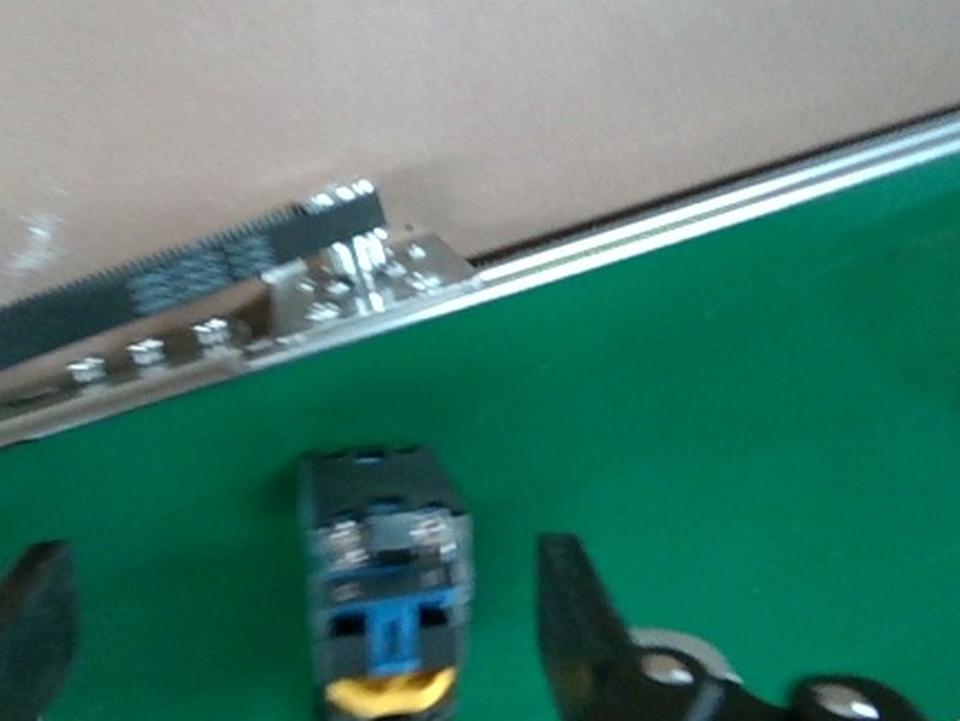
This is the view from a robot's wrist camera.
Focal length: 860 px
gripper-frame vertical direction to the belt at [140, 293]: Up
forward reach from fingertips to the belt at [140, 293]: 0.034 m
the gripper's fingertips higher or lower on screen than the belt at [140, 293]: Lower
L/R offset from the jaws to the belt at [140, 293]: Left 0.040 m
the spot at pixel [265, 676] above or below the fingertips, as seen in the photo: Below
